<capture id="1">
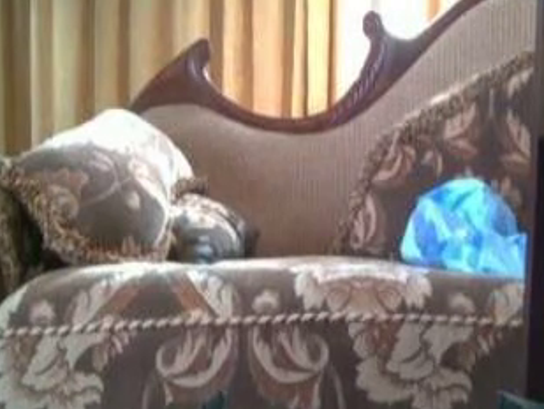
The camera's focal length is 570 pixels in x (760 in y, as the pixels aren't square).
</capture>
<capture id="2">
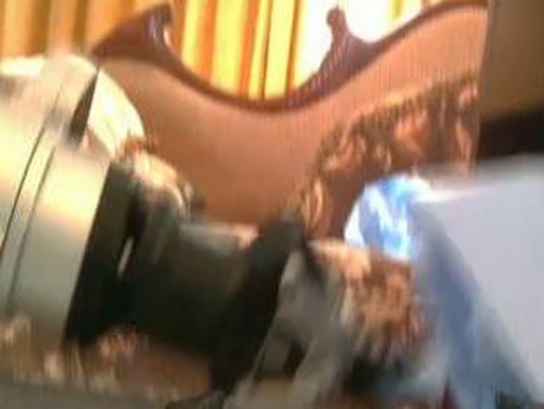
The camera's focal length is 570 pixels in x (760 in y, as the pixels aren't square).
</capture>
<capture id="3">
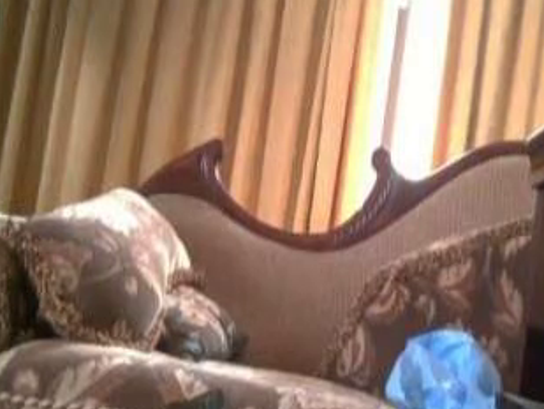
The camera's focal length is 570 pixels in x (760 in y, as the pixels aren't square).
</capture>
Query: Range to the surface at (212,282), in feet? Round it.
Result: 6 ft.
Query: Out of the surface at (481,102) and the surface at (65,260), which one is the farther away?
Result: The surface at (481,102).
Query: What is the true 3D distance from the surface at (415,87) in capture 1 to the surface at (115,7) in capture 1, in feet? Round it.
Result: 4 ft.
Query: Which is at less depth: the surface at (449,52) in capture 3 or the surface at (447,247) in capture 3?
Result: The surface at (447,247) in capture 3.
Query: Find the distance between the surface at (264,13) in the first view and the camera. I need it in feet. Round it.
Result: 8 ft.
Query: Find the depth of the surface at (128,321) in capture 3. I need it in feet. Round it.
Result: 4 ft.
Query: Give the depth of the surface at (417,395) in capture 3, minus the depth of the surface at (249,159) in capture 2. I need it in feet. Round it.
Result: -2 ft.
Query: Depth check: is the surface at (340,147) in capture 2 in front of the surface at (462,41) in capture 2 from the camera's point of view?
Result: Yes.
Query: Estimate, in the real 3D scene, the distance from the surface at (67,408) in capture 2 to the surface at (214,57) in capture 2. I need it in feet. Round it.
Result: 5 ft.
